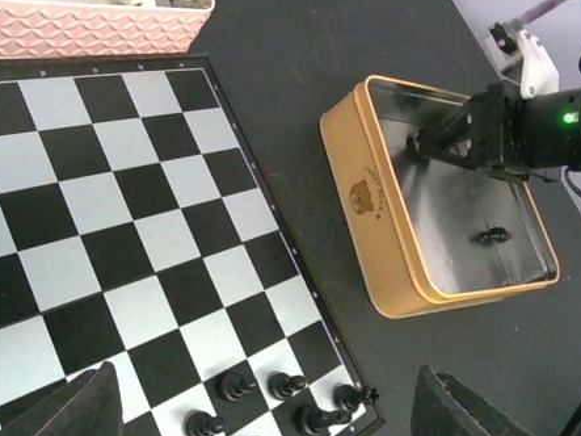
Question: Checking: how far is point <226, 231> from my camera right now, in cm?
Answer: About 31.9 cm from the camera.

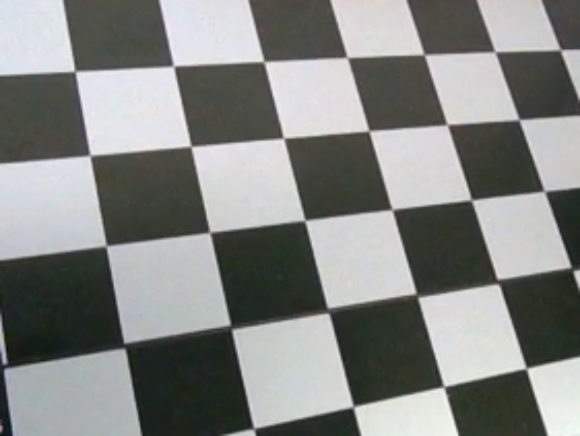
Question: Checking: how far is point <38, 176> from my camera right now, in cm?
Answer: About 26.5 cm from the camera.

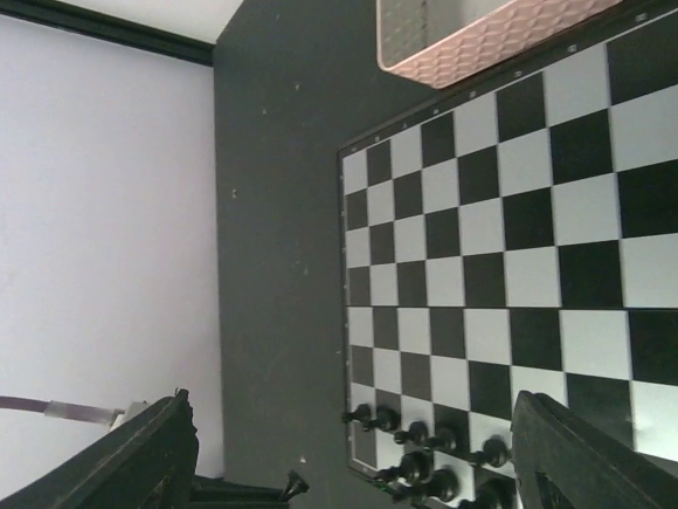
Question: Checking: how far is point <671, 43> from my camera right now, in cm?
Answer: About 19.5 cm from the camera.

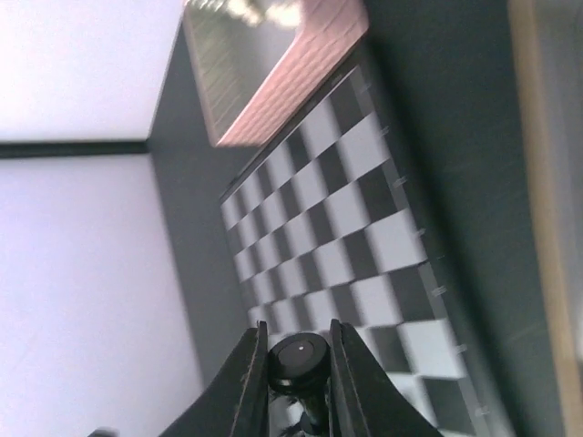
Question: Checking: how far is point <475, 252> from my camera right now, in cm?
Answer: About 19.0 cm from the camera.

